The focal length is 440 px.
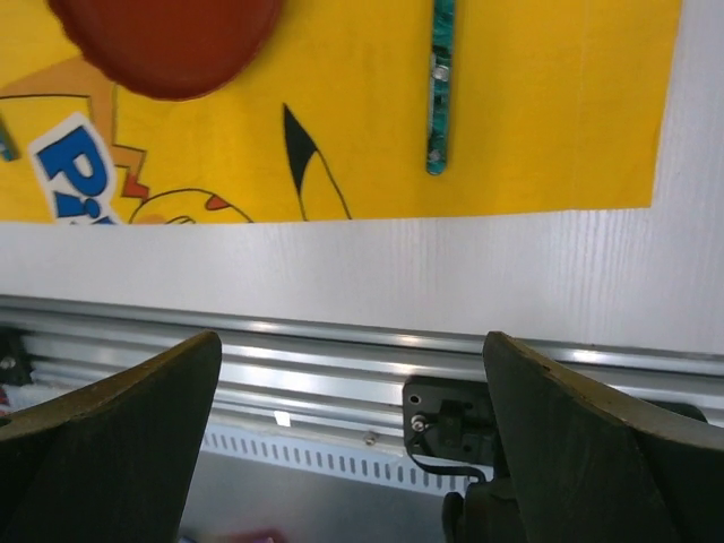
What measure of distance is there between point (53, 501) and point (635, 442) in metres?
0.090

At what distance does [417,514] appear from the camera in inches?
15.40

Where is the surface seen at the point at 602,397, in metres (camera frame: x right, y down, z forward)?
(0.049, 0.025, 0.089)

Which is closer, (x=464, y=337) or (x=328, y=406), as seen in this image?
(x=464, y=337)

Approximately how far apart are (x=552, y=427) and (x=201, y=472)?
45.0 cm

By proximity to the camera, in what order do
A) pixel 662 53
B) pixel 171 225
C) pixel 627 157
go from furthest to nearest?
pixel 171 225
pixel 627 157
pixel 662 53

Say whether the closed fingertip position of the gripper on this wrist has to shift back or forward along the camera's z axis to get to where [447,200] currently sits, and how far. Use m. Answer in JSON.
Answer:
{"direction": "forward", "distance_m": 0.131}

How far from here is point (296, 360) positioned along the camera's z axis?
0.367m

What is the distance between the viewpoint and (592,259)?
0.270 m

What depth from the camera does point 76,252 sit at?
15.42 inches

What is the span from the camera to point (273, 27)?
265 millimetres

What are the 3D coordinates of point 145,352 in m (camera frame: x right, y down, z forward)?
(-0.205, 0.073, 0.417)

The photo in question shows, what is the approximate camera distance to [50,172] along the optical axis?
36.3 centimetres

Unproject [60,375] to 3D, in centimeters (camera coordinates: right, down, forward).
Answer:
(-32.2, 10.6, 46.8)

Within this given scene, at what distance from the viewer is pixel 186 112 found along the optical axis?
30.7cm

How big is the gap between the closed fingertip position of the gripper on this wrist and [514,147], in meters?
0.170

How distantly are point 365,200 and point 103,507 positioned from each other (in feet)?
0.785

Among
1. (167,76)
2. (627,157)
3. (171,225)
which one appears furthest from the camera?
(171,225)

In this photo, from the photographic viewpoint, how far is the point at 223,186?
32.2 centimetres

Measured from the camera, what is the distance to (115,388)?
0.091m

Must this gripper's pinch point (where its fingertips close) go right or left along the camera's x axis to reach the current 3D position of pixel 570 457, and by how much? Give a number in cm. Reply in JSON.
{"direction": "right", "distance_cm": 4.6}

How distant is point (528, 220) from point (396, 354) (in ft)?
0.455

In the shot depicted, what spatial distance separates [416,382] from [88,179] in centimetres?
30.8

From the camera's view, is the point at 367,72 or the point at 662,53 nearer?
the point at 662,53

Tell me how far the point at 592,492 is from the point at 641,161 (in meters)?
0.221

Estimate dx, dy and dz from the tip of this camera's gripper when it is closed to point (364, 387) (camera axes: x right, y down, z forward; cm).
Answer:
(0.6, 7.0, 20.8)

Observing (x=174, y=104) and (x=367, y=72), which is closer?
(x=367, y=72)
